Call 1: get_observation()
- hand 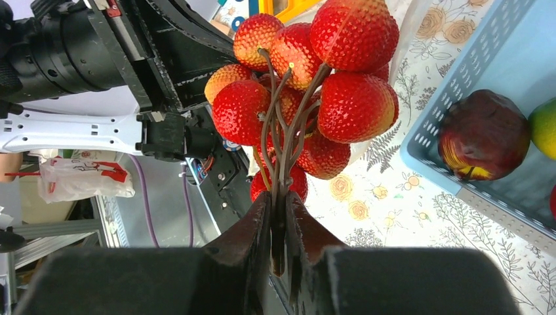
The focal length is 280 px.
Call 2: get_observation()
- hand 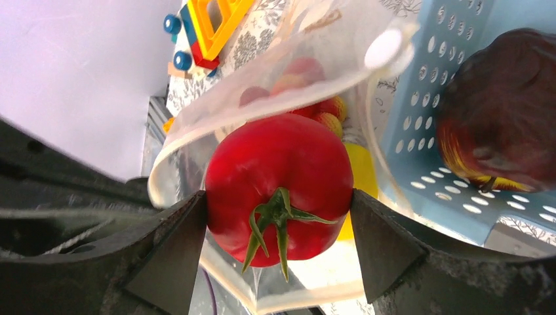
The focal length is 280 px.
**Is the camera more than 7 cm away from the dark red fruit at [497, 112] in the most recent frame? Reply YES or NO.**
YES

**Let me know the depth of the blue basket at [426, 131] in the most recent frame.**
About 18.1 cm.

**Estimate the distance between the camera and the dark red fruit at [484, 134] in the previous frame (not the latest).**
I'd estimate 24.8 cm.

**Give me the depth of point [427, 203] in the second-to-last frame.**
It's about 33.8 cm away.

